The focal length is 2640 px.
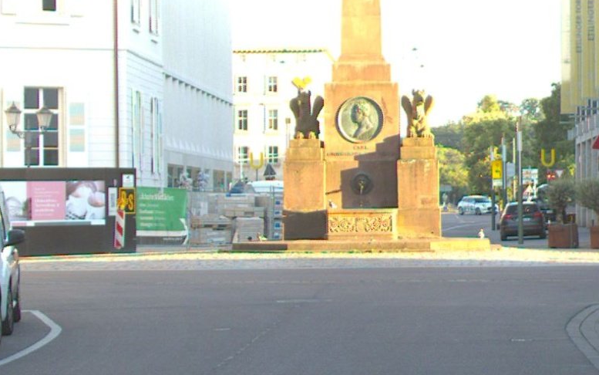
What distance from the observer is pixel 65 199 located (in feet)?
248

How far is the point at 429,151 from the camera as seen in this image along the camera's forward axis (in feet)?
200

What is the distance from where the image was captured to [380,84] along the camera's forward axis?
201ft

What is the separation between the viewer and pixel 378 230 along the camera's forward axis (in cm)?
6028

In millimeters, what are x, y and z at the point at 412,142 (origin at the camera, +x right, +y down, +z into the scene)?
(2612, -1035, 61228)

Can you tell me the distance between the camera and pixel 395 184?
201 ft

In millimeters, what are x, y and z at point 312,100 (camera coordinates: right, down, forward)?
(303, -2024, 61887)

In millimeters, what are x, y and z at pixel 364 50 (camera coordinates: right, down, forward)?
(1516, -3163, 61584)

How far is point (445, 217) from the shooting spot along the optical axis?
2385 inches

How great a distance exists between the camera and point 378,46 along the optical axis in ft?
202

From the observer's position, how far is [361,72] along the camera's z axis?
202 ft

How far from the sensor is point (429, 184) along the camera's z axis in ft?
199
